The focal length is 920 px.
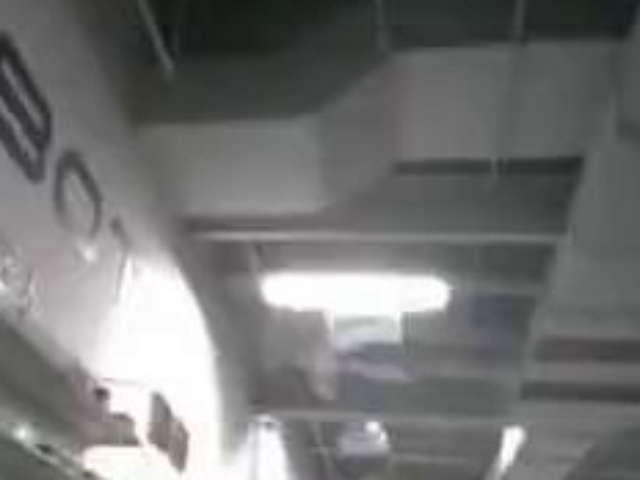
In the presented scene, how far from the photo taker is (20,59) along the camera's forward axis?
3969 millimetres

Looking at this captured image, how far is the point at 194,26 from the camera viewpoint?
598.2cm

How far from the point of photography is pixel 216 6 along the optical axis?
19.752 feet

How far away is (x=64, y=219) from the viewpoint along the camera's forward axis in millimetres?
4551

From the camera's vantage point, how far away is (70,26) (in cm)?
455.7

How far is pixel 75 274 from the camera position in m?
4.76

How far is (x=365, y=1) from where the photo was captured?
5890 mm

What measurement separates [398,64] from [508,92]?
72.9 centimetres

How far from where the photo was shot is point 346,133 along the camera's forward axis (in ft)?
19.80

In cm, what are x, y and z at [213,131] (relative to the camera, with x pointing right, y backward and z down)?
(-67.6, -576.8, -67.3)

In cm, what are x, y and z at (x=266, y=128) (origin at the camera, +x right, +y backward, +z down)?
(-35.1, -573.0, -67.4)

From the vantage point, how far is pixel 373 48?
576.7 cm

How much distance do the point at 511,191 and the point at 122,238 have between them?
3.07m

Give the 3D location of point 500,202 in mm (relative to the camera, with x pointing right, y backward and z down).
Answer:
(1278, -7205, -253)
